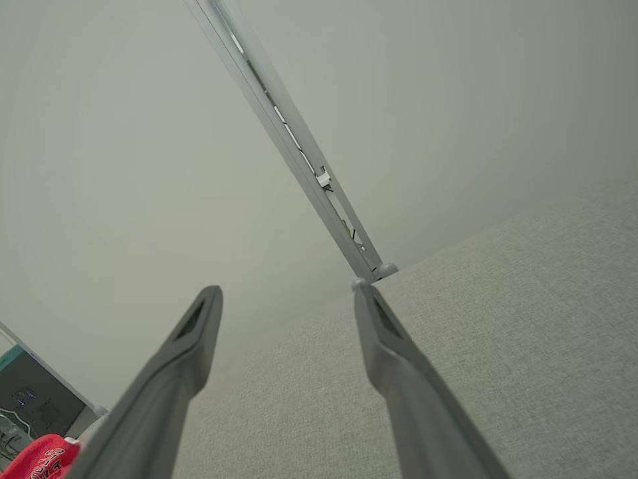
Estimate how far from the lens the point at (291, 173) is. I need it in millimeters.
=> 689mm
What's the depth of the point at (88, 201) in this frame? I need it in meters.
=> 0.714m
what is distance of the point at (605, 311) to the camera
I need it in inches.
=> 9.8in
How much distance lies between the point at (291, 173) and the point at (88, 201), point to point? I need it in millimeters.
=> 482mm
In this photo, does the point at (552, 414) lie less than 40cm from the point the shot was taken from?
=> yes
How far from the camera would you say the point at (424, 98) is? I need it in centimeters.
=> 63.8cm
